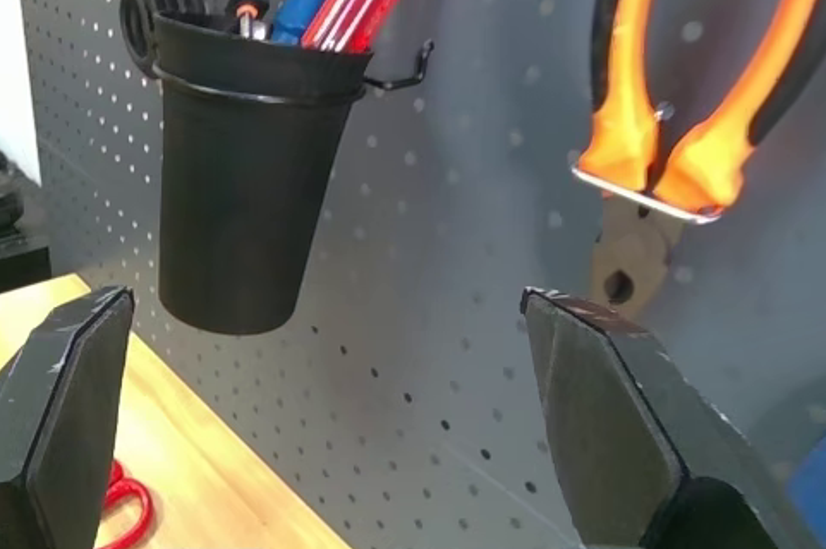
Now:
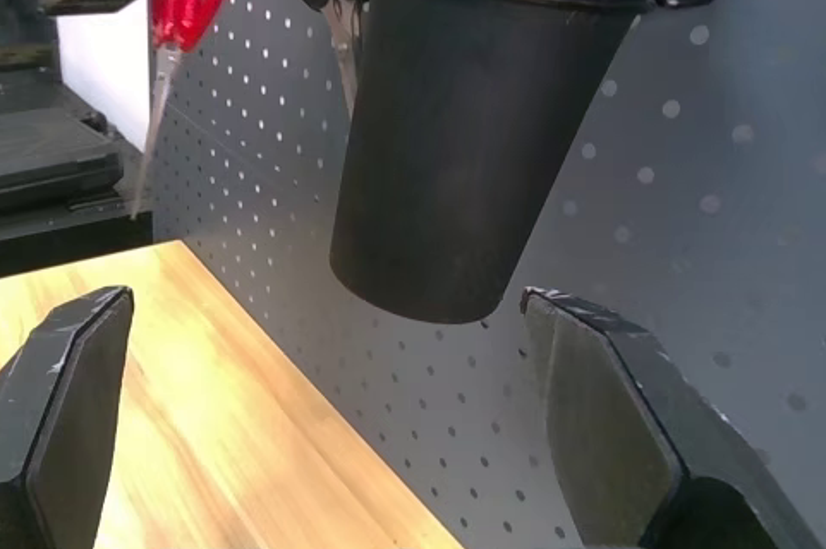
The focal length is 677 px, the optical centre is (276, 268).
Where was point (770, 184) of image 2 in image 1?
[473, 213]
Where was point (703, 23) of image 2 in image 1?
[419, 96]
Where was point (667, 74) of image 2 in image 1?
[404, 133]
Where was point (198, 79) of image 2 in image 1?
[76, 128]
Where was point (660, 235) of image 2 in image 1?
[416, 253]
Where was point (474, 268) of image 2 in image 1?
[264, 291]
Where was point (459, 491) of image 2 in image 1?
[313, 472]
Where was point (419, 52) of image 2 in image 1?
[197, 139]
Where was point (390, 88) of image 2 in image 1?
[182, 164]
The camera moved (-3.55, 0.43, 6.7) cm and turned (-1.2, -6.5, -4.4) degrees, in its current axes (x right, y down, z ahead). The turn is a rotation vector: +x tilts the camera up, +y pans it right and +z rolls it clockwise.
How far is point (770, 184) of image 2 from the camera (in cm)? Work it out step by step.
In image 1: (473, 213)
Lens distortion: small
With the camera's turn undone = (473, 213) rotated by (1.2, 6.5, 4.4) degrees = (564, 215)
Shift in x = 564 - 770 = -206 px
Pixels from centre = 564 - 276 = 288 px
Depth = (focal length * move right - pixels from centre * move ahead) / shift = (677 * (-3.55) - 288 * 6.7) / (-206) = (-2403.35 - 1929.6) / (-206) = -4332.95 / (-206) = 21.0 cm
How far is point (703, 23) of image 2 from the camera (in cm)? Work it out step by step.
In image 1: (419, 96)
Lens distortion: small
With the camera's turn undone = (419, 96) rotated by (1.2, 6.5, 4.4) degrees = (517, 90)
Shift in x = 517 - 703 = -186 px
Pixels from centre = 517 - 276 = 241 px
Depth = (focal length * move right - pixels from centre * move ahead) / shift = (677 * (-3.55) - 241 * 6.7) / (-186) = (-2403.35 - 1614.7) / (-186) = -4018.05 / (-186) = 21.6 cm
